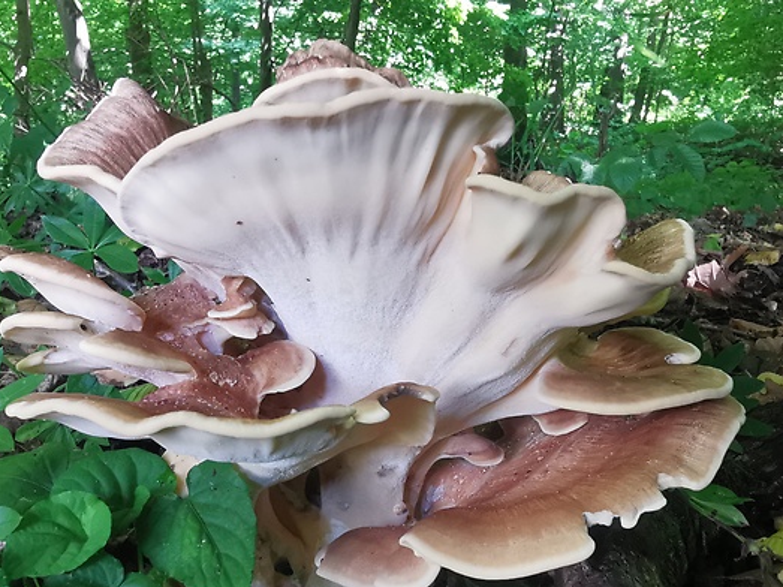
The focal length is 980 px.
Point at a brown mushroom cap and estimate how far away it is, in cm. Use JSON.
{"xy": [565, 488], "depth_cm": 48.7}
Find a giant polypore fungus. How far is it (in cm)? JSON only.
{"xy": [376, 327], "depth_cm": 49.1}
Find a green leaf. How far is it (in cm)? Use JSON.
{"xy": [204, 535], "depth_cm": 45.4}
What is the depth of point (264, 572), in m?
0.542
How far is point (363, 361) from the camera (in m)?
0.508
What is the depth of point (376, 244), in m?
0.448
